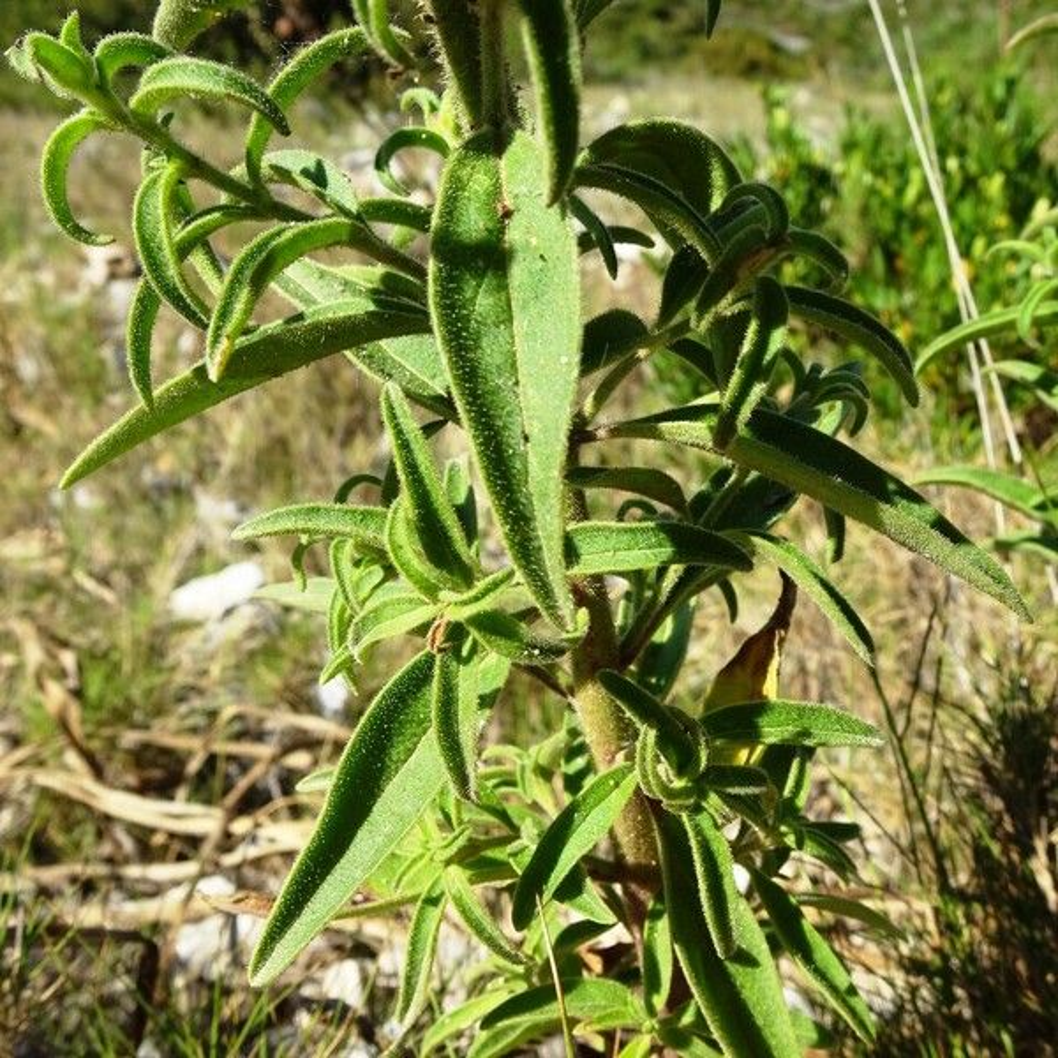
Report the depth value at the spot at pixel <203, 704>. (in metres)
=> 0.866 metres.
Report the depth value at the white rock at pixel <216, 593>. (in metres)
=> 0.976 metres.
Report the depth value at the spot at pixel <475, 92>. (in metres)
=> 0.474 metres.
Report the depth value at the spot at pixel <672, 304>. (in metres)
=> 0.501 metres.
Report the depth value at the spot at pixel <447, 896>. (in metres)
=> 0.536 metres.
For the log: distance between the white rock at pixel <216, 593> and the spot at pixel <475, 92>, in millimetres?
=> 540 millimetres.
